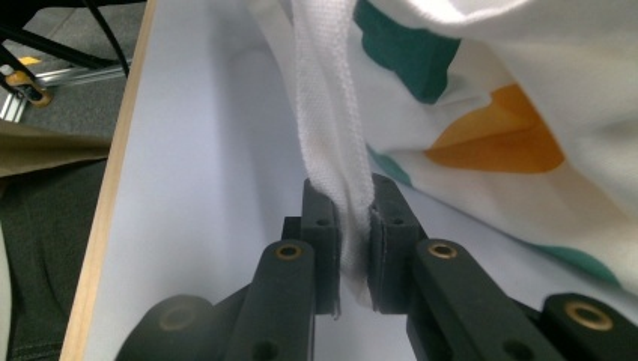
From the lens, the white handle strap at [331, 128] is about 9 cm away.
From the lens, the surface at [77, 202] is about 31 cm away.
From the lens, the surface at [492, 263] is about 17 cm away.
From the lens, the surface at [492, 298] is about 6 cm away.
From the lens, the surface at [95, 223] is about 20 cm away.
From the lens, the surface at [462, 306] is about 5 cm away.
